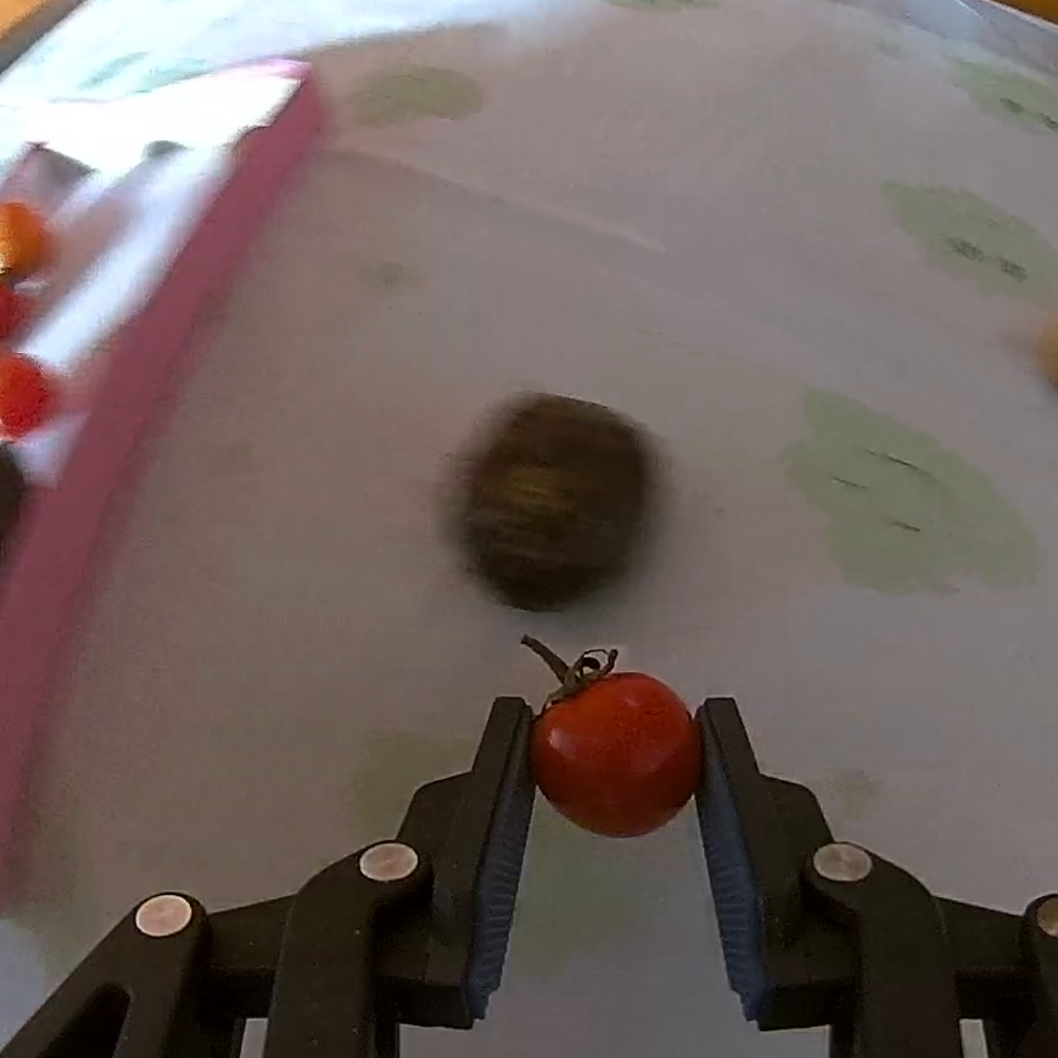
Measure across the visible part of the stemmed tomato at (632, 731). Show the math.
Physical size ≈ 2.5 cm
Endpoints: (531, 740), (696, 726)
Apparent size = √((696 − 531)² + (740 − 726)²) = 166 px
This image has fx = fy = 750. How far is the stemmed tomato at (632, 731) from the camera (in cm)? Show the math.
Distance from the camera = focal length × physical size / apparent size = 750 × 2.5 / 166 = 11.3 cm
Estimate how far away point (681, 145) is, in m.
0.220
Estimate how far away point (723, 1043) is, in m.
0.120
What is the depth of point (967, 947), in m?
0.066
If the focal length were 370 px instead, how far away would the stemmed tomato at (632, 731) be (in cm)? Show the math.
Distance from the camera = focal length × physical size / apparent size = 370 × 2.5 / 166 = 5.6 cm
